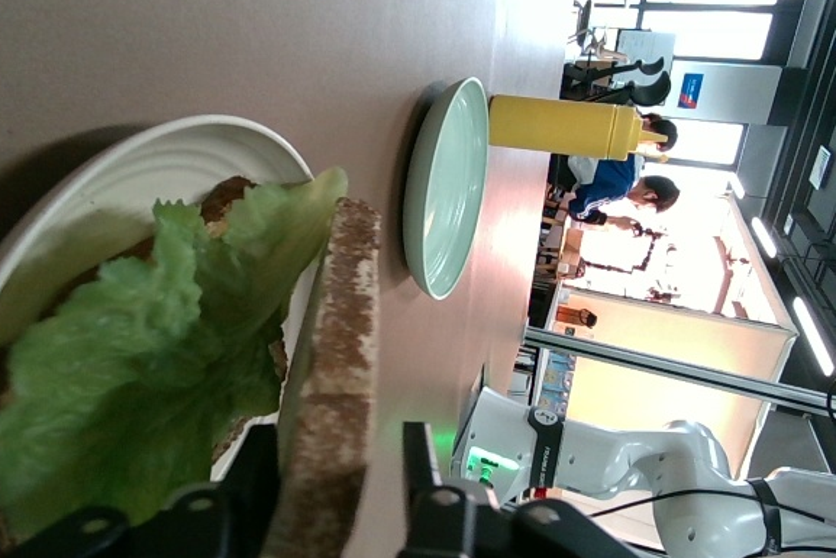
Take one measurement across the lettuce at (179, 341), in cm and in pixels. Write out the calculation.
True span ≈ 16.6 cm
Edges: (3, 516), (345, 178)
Span in the image = √((345 − 3)² + (516 − 178)²) = 481 px
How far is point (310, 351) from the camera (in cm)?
13.9
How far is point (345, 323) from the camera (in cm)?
14.7
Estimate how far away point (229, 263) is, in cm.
19.9
